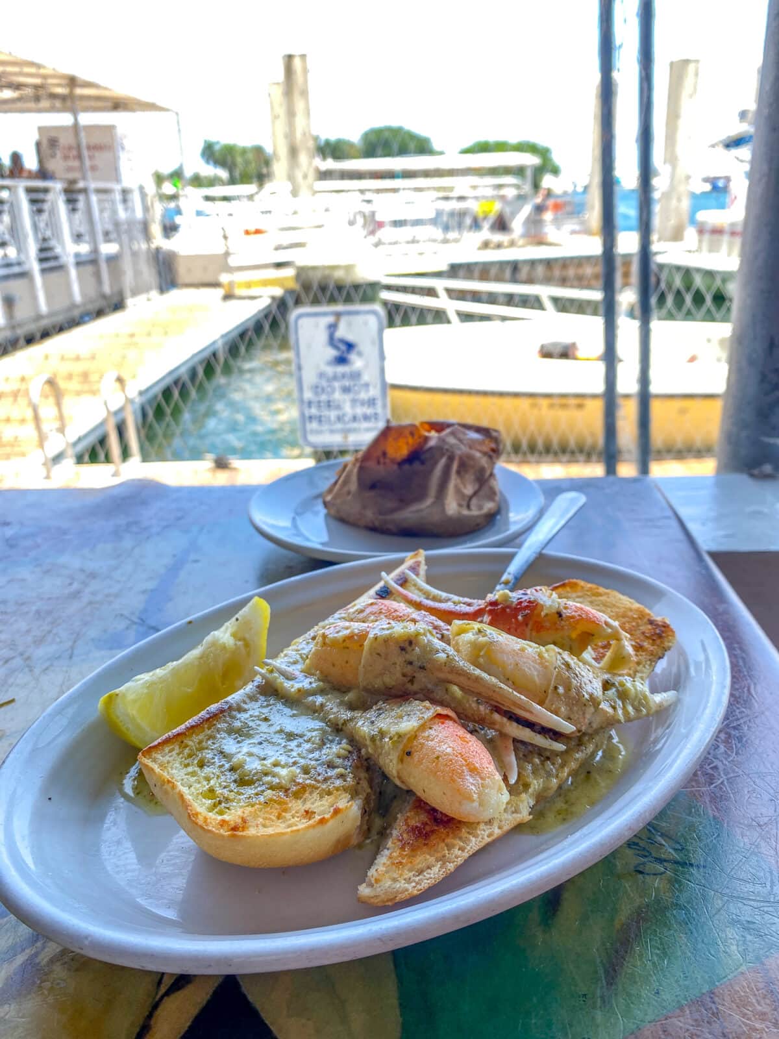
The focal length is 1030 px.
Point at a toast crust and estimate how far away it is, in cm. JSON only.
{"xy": [278, 813], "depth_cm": 31.0}
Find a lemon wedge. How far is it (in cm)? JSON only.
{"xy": [189, 680], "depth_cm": 38.1}
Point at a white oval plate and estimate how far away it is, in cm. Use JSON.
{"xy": [349, 543], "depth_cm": 55.7}
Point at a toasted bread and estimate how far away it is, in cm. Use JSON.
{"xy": [535, 782], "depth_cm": 32.1}
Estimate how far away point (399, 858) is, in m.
0.29
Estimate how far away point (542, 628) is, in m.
0.36
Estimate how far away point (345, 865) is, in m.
0.31
